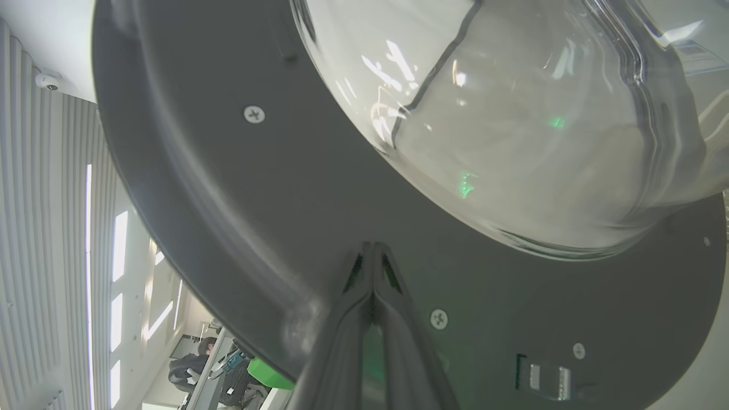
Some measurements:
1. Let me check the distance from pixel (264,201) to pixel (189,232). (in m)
~0.027 m
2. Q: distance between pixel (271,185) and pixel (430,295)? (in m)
~0.079 m
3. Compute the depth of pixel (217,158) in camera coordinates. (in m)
~0.108 m
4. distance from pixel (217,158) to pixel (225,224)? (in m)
~0.027 m
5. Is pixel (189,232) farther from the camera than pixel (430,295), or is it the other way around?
pixel (430,295)
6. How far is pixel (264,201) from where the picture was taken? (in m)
~0.108 m
